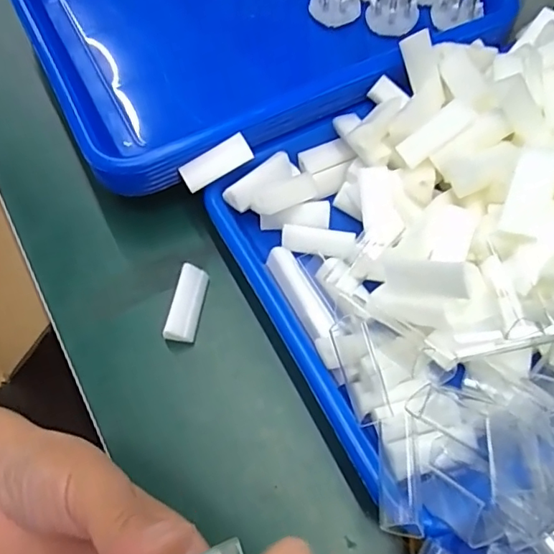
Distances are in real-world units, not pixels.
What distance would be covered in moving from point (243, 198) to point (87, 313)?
0.391 ft

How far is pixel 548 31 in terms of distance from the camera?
34.6cm

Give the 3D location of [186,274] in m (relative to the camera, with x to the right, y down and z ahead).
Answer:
(-0.056, -0.002, 0.319)

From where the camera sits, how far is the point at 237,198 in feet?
1.055

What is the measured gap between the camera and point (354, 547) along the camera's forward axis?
0.268m

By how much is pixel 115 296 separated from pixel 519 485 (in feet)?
0.816

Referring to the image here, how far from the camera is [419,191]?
0.306 m

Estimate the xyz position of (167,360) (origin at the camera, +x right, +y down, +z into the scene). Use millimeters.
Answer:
(-65, 50, 309)

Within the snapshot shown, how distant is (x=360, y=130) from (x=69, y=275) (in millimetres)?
206

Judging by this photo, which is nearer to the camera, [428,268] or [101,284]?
[428,268]

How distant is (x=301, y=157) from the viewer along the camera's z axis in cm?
35.3

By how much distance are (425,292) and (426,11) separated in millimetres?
262

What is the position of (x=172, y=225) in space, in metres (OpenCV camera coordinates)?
(-0.072, -0.035, 0.359)

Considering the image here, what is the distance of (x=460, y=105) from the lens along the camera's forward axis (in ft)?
0.964

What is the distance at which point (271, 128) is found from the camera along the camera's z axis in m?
0.342

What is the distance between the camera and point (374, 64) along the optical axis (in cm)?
34.8

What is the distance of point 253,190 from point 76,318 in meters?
0.134

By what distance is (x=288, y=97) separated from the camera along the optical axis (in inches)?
13.16

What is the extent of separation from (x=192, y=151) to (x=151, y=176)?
3.0 centimetres

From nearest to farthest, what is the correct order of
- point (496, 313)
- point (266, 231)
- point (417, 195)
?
point (496, 313)
point (417, 195)
point (266, 231)

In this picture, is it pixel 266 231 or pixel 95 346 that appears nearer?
pixel 95 346

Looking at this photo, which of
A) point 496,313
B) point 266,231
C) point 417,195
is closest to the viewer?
point 496,313

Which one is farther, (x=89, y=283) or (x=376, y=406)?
(x=89, y=283)
